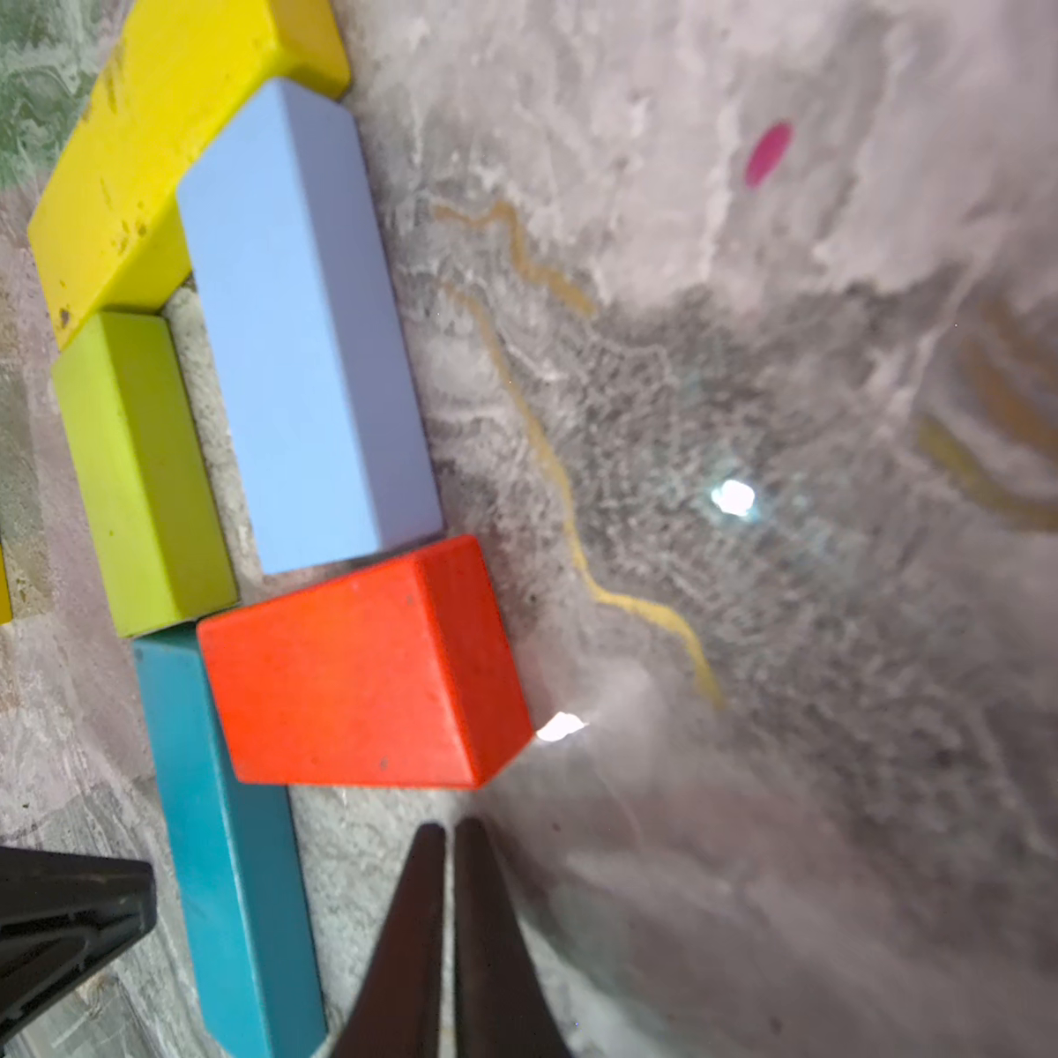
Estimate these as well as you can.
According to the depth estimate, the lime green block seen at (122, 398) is 4.7in from the camera.
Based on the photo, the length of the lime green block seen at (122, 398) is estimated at 2.4in.
